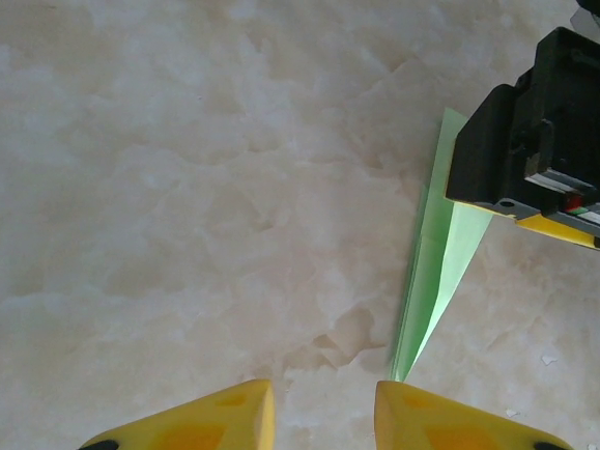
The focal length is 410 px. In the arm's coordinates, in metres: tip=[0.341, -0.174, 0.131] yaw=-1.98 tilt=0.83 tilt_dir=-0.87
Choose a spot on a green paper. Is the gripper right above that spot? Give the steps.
Green paper: pixel (451, 228)
Where the gripper would land: (218, 380)
Offset right in the picture ≈ 0.148 m
Offset up in the picture ≈ 0.097 m
Picture right, in the arm's axes = (cos(yaw), sin(yaw)) = (cos(-1.98), sin(-1.98)) = (-0.398, -0.917)
Picture up, in the arm's axes = (-sin(yaw), cos(yaw)) = (0.917, -0.398)
Move = offset right · picture right + offset up · picture up = 0.148 · (-0.398, -0.917) + 0.097 · (0.917, -0.398) = (0.030, -0.174) m
Target = tip + move = (0.341, -0.174) + (0.030, -0.174) = (0.371, -0.348) m
Length of the move = √(0.030² + (-0.174)²) = 0.177 m
Lined up (within 0.02 m)? 0.177 ≥ 0.02, so no
